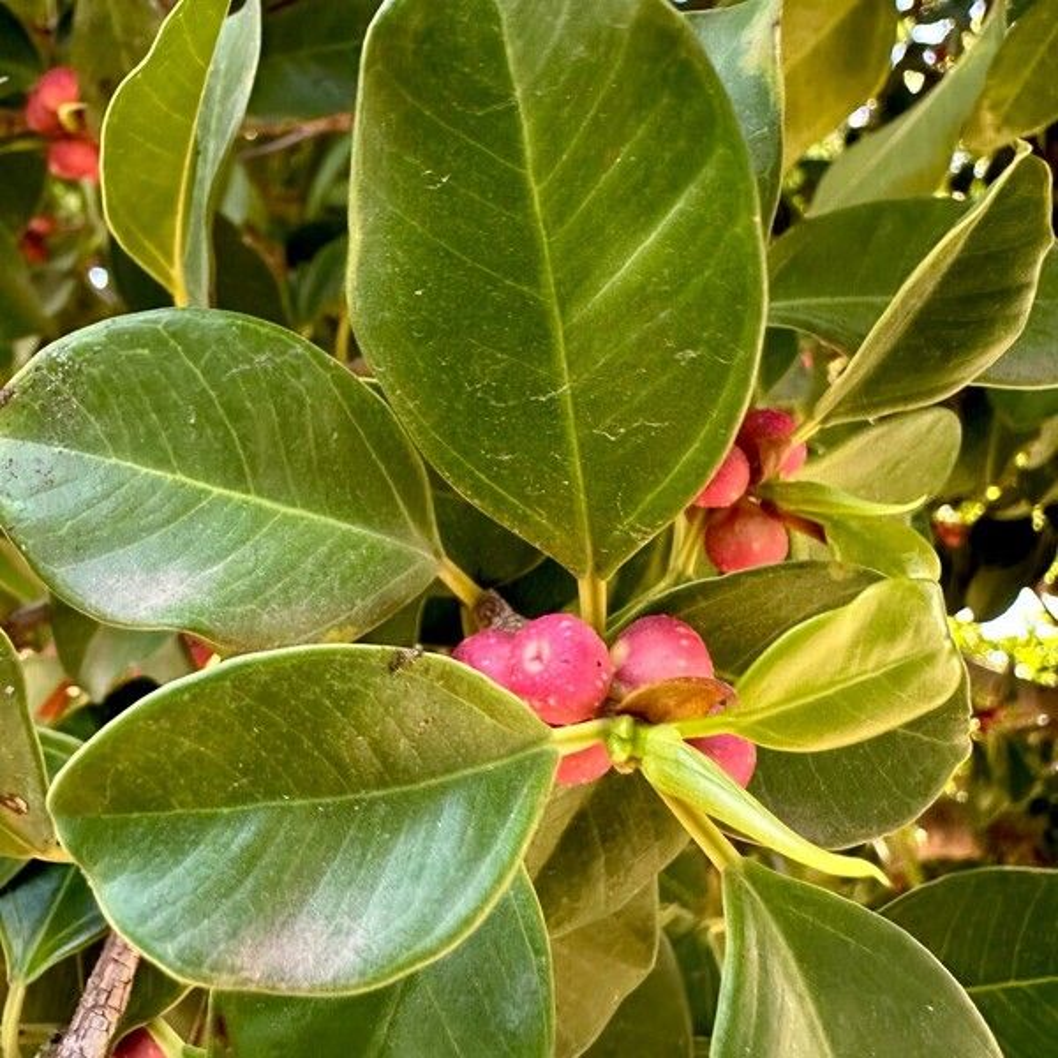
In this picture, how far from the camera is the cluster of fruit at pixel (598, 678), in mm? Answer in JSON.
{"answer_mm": 201}
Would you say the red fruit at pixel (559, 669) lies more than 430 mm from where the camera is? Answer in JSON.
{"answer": false}
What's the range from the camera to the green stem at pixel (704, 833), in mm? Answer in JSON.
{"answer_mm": 210}
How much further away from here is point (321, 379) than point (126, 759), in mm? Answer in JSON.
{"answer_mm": 27}
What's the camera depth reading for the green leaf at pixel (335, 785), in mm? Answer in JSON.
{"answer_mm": 187}
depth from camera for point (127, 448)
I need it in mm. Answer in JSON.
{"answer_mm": 203}
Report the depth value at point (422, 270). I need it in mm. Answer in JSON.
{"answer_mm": 188}
